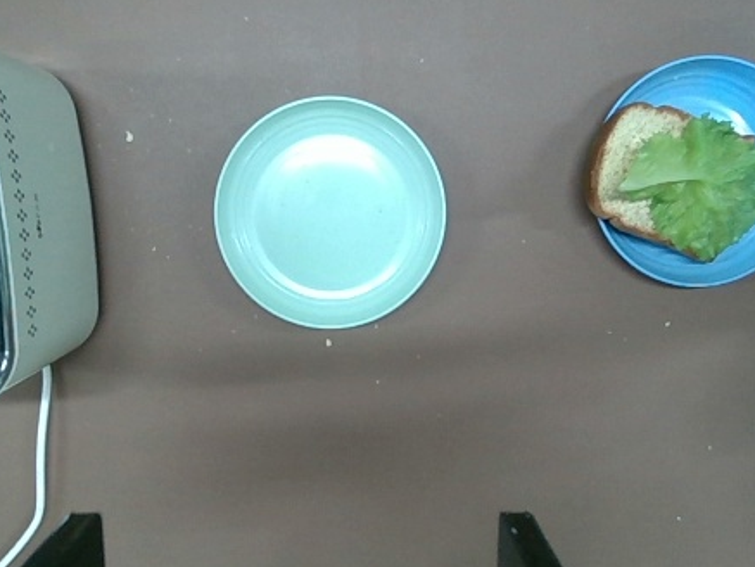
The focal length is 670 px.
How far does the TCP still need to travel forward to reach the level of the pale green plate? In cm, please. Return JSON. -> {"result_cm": 43.1}
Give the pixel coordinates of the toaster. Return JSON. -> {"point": [30, 222]}
